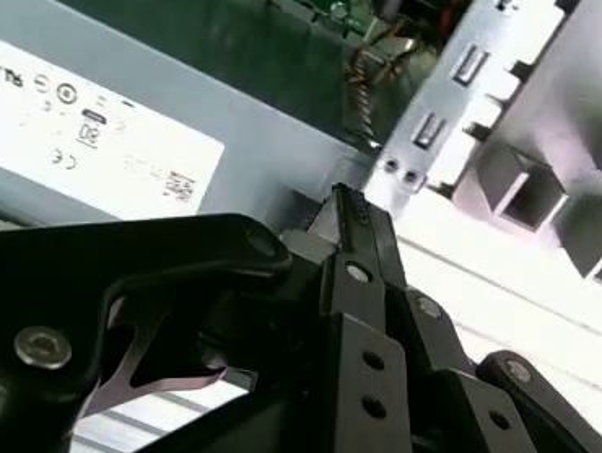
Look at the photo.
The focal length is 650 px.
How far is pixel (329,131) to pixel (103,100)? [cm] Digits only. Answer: 7.4
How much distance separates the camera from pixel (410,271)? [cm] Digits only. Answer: 41.6
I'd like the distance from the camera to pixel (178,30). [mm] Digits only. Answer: 231
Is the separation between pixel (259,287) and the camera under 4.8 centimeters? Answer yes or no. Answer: No.
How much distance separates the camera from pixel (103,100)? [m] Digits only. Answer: 0.212
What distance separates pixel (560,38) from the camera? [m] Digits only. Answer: 0.341
